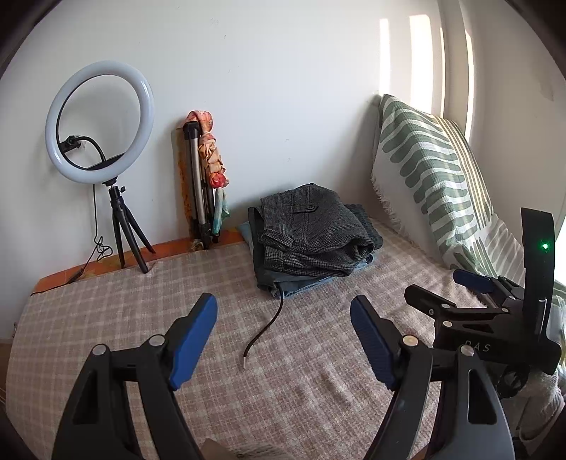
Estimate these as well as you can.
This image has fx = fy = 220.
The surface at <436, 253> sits 19 in from the camera.
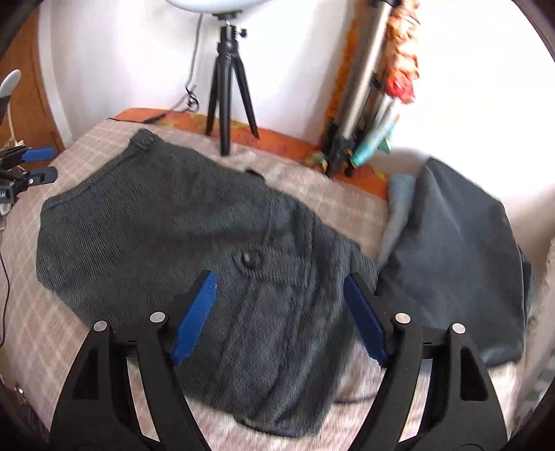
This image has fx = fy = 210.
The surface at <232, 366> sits 5 in from the camera.
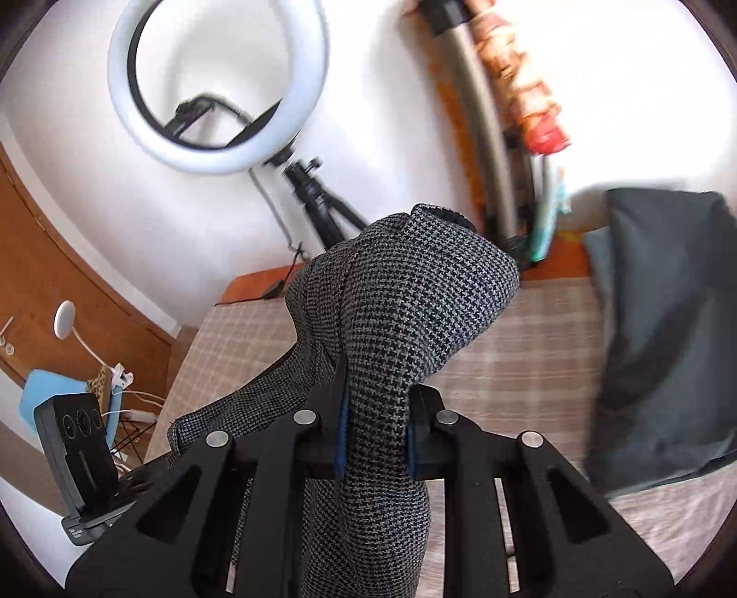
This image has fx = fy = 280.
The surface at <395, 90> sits 9 in from the camera.
